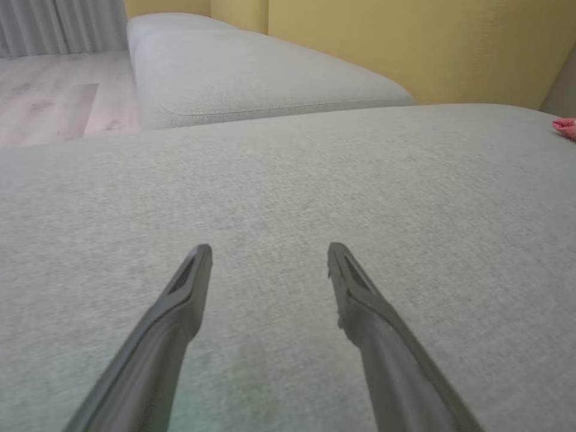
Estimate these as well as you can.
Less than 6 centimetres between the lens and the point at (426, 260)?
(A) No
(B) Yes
A

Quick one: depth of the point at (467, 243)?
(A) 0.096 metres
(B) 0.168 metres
B

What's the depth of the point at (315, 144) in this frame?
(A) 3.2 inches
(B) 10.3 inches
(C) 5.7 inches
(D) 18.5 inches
B

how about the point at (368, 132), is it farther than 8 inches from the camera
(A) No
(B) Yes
B

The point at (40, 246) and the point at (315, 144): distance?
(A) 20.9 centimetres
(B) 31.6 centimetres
A

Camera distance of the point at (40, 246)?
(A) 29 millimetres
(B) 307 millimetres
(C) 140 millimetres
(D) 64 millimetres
C

